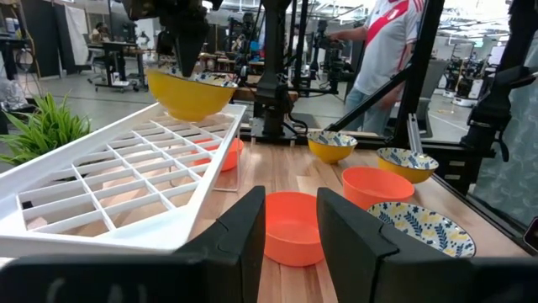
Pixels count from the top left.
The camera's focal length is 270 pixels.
* **fingers-to-orange bowl located at [294, 248] vertical offset, tool frame:** 15 cm down
* **the top bowl located at [193, 99] horizontal side vs hand:** left
* **the orange bowl located at [294, 248] axial distance ahead of gripper:** 16 cm
* **the top bowl located at [193, 99] distance to camera:** 33 cm
